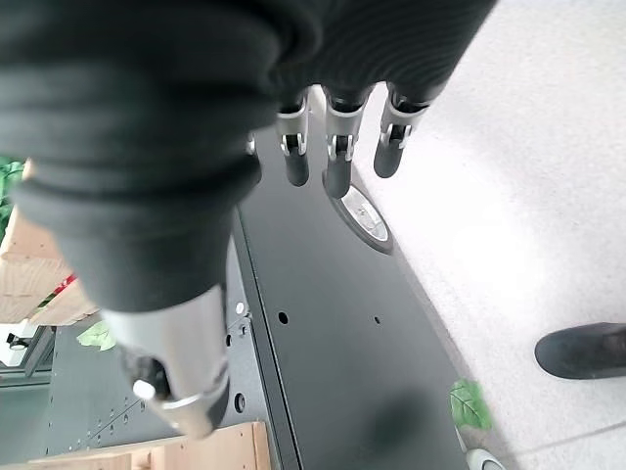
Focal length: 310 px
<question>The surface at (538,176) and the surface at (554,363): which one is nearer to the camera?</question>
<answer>the surface at (554,363)</answer>
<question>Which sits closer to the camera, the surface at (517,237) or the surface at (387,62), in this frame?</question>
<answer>the surface at (387,62)</answer>
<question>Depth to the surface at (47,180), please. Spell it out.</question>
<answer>five centimetres</answer>
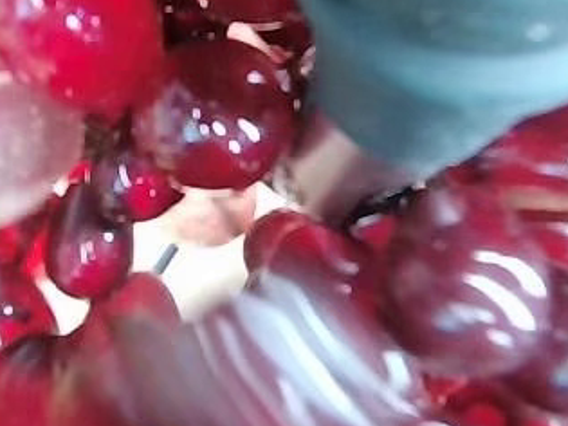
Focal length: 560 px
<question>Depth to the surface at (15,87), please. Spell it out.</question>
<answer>seven centimetres</answer>
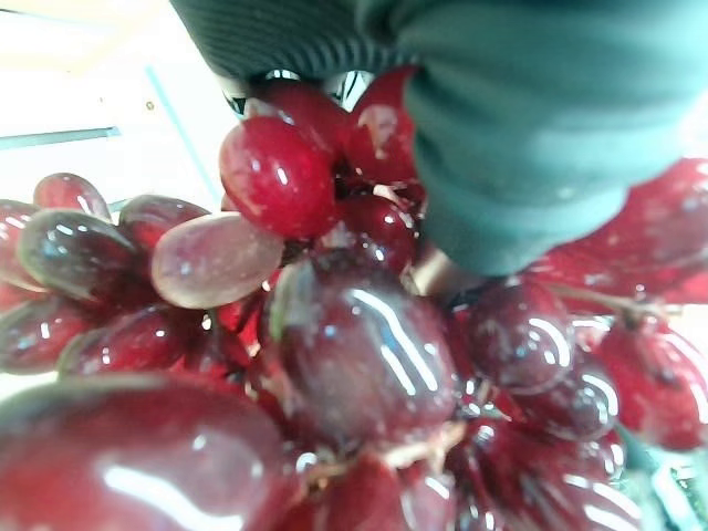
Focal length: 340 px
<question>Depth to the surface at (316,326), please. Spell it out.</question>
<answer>six centimetres</answer>
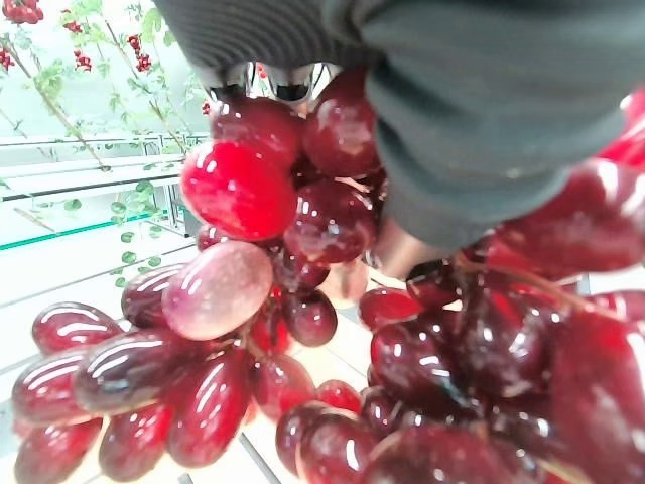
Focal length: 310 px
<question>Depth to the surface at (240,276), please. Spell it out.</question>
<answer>eight centimetres</answer>
